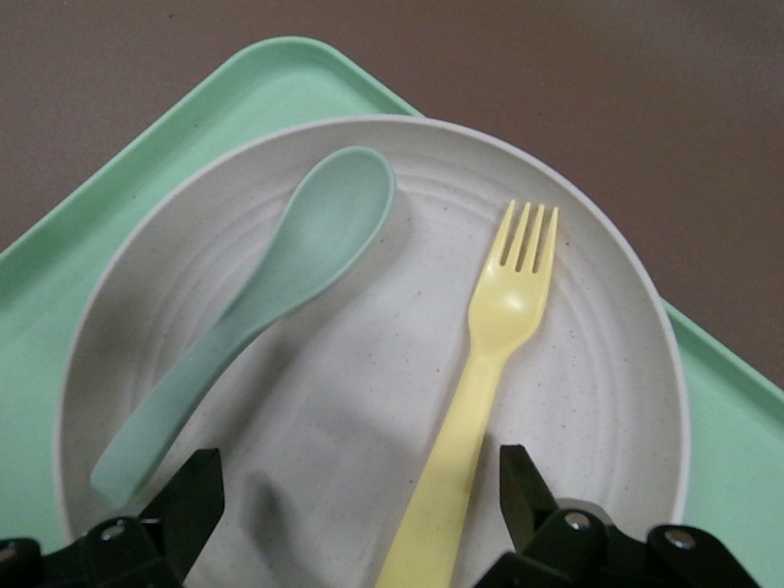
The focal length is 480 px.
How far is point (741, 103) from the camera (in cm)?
20.1
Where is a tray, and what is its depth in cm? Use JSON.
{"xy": [282, 82], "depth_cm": 21.2}
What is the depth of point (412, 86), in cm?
21.2
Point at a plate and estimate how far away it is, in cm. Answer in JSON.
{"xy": [322, 419], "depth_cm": 16.7}
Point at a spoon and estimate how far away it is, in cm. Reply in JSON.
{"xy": [338, 207], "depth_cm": 17.8}
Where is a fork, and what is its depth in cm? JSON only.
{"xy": [512, 287], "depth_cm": 16.9}
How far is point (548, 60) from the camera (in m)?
0.212
